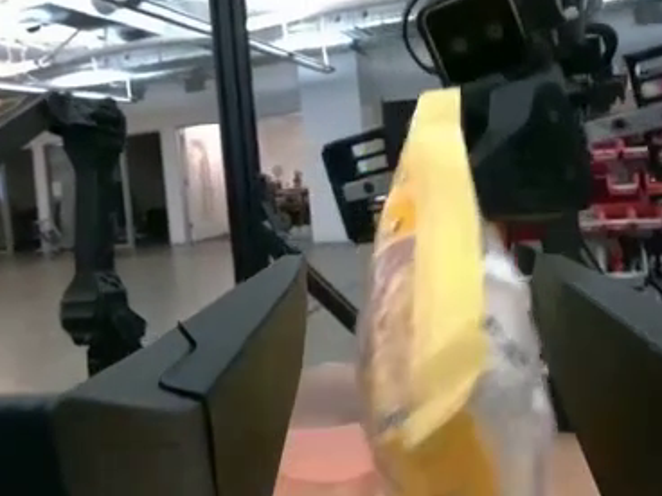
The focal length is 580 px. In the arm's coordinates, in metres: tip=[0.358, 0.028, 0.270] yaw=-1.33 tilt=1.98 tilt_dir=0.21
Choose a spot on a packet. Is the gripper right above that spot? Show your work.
Packet: at (454, 387)
Spot straight below the gripper: (429, 423)
Gap right in the picture ≈ 0.006 m
Gap up in the picture ≈ 0.004 m
Picture right, in the arm's axes = (cos(yaw), sin(yaw)) = (cos(-1.33), sin(-1.33)) = (0.238, -0.971)
Picture up, in the arm's axes = (-sin(yaw), cos(yaw)) = (0.971, 0.238)
Move = gap right × picture right + gap up × picture up = 0.006 × (0.238, -0.971) + 0.004 × (0.971, 0.238) = (0.005, -0.005) m
Target = tip + move = (0.358, 0.028) + (0.005, -0.005) = (0.363, 0.023) m
Length of the move = √(0.005² + (-0.005)²) = 0.007 m
Lined up (within 0.02 m)? 0.007 < 0.02, so yes
